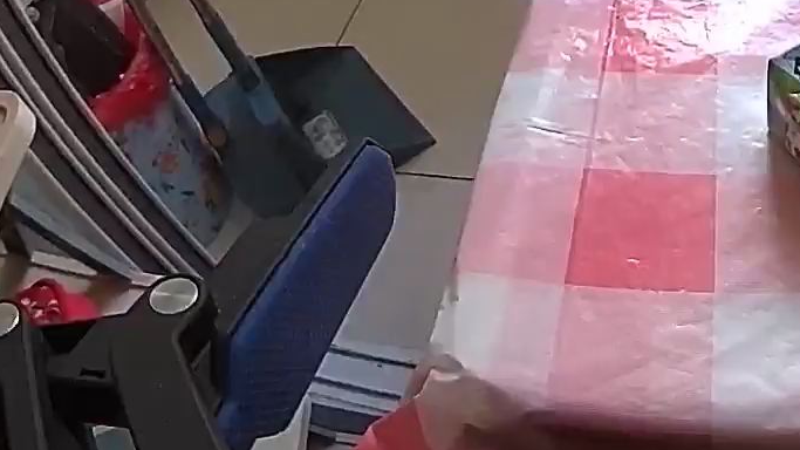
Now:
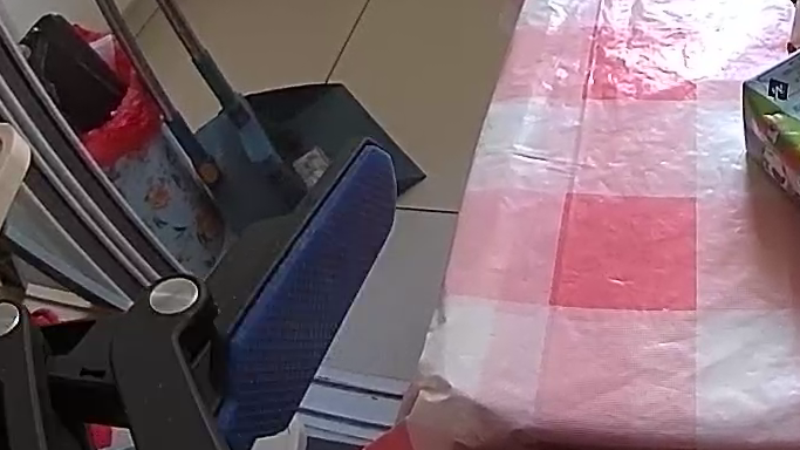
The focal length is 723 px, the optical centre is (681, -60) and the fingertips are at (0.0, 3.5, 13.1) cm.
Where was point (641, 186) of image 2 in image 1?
[659, 163]
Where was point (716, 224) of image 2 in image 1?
[736, 204]
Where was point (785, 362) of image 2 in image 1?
out of view
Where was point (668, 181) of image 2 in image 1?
[686, 158]
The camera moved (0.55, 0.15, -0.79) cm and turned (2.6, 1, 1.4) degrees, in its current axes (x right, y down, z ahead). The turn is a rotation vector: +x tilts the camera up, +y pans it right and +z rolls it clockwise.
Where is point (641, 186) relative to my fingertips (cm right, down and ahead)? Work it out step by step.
Match in image 1: (659, 163)
Lens distortion: too large to triangulate
Depth: about 30.0 cm
Right of the camera: about -1.7 cm
Down from the camera: about 10.7 cm
Offset = (right, down, depth) - fingertips = (-1.7, 10.7, 30.0) - (0.0, 3.5, 13.1) = (-1.7, 7.2, 16.9) cm
Between the fingers? no
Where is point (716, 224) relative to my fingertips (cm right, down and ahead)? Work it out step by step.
Match in image 1: (736, 204)
Lens distortion: too large to triangulate
Depth: about 28.2 cm
Right of the camera: about 1.5 cm
Down from the camera: about 11.7 cm
Offset = (right, down, depth) - fingertips = (1.5, 11.7, 28.2) - (0.0, 3.5, 13.1) = (1.5, 8.2, 15.1) cm
Between the fingers? no
